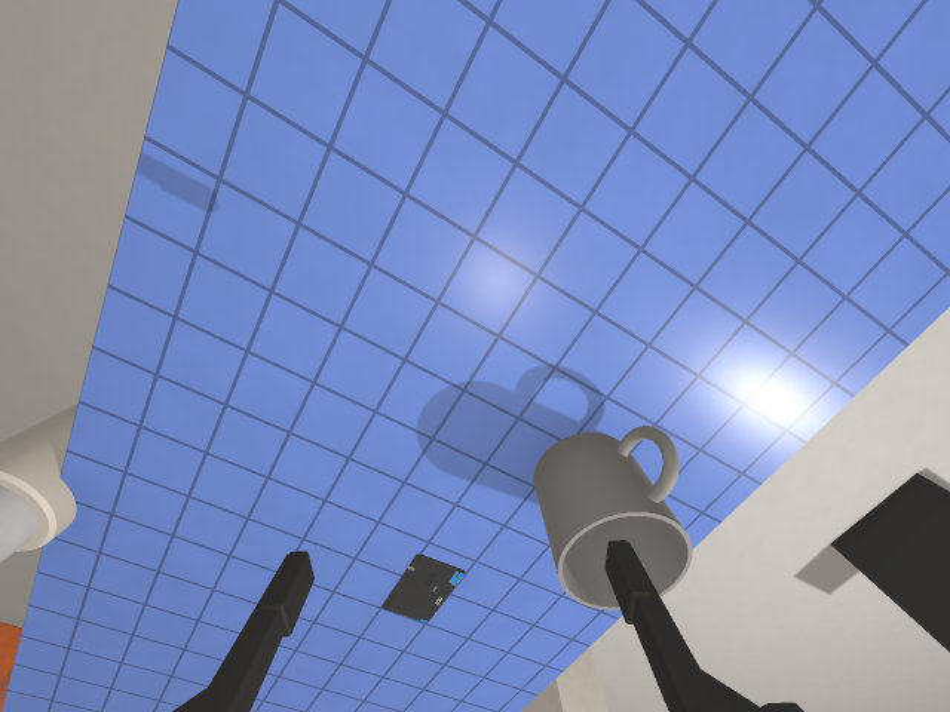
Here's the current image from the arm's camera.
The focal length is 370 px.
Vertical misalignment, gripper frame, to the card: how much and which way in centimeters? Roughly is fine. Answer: 25 cm down
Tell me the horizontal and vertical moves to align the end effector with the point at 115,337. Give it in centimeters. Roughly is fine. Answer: 25 cm left, 2 cm up
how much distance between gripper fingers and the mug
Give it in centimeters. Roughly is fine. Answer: about 16 cm
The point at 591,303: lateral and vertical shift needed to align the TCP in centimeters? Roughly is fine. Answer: 9 cm right, 5 cm up
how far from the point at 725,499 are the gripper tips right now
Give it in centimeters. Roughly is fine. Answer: about 33 cm
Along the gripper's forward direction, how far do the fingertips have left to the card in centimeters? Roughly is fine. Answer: about 18 cm
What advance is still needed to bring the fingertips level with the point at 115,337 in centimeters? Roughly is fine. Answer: about 17 cm
